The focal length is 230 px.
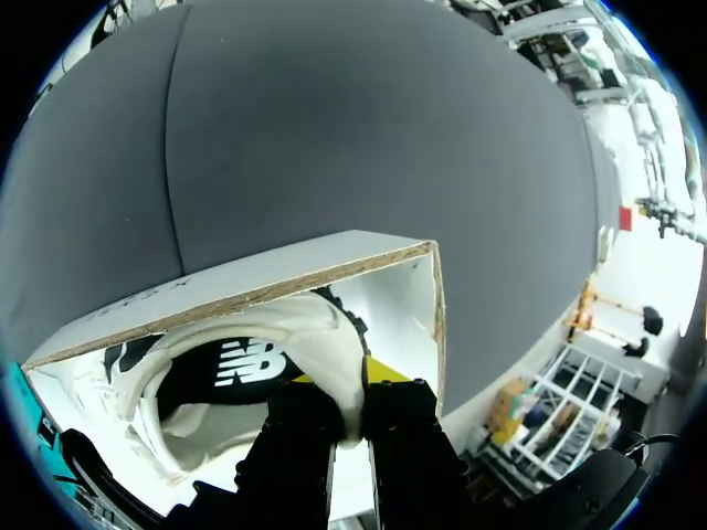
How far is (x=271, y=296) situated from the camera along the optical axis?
0.084 meters

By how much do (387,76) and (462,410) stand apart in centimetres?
234.2

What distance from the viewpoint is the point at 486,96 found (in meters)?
0.221

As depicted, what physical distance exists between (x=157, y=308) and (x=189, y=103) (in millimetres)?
170

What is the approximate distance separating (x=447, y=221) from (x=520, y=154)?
212mm

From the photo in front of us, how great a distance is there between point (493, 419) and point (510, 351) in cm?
250.1

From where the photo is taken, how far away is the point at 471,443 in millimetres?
1962

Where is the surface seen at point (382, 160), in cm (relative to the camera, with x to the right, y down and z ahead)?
(2.5, -9.9, 19.2)

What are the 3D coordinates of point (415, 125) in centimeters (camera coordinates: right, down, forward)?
(6.2, -14.6, 19.6)

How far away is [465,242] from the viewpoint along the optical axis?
0.246 m

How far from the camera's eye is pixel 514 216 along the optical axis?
276 mm

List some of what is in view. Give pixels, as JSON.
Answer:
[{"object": "shoe", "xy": [211, 381]}]

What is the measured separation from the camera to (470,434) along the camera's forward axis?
77.42 inches

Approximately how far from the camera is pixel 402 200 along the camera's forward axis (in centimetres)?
20.7

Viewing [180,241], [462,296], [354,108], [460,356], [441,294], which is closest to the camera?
[441,294]

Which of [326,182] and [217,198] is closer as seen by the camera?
[217,198]

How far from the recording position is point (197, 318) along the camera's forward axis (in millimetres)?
75

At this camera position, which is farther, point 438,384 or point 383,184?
point 383,184
